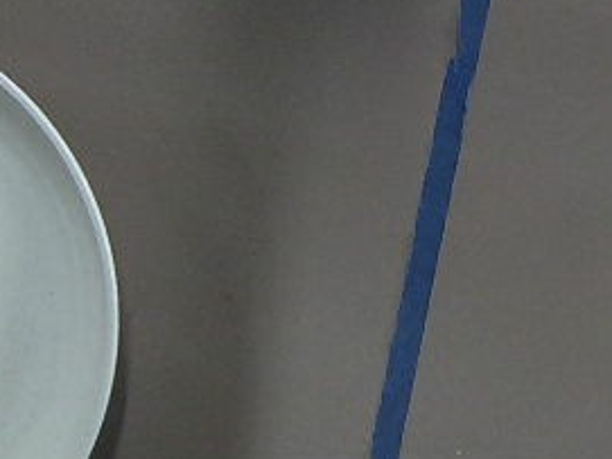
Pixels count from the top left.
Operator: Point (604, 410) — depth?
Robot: 355 millimetres
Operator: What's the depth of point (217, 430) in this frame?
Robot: 372 millimetres
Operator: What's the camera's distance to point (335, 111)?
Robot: 352 millimetres
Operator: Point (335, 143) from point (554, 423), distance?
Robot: 121 millimetres
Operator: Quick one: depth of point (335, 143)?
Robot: 353 millimetres
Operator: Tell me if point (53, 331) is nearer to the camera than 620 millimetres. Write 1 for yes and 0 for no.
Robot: 1
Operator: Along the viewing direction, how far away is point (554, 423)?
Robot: 358 millimetres
